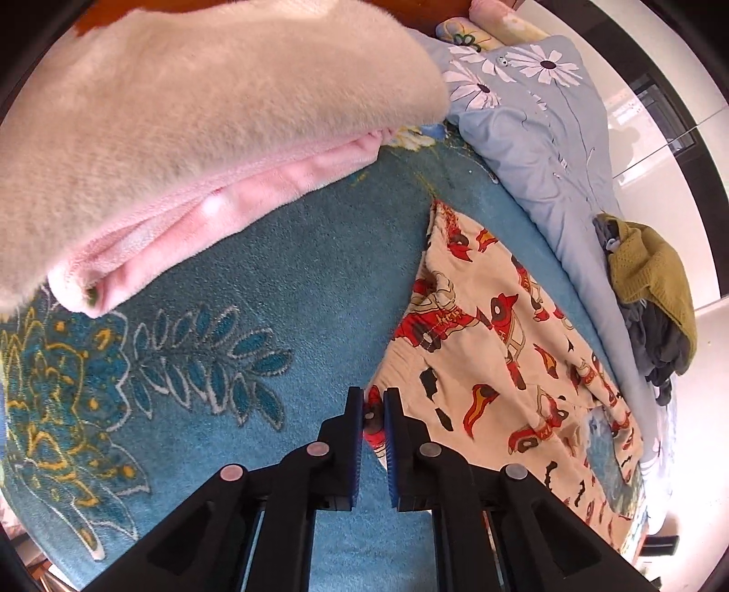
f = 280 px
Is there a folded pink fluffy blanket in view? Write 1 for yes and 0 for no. 1
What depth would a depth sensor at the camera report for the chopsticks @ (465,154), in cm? not in this picture
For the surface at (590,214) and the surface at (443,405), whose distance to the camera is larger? surface at (590,214)
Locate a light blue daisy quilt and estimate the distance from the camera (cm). (537,127), 34.0 cm
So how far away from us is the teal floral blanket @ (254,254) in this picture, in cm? 16.7
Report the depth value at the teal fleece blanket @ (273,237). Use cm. 17.5
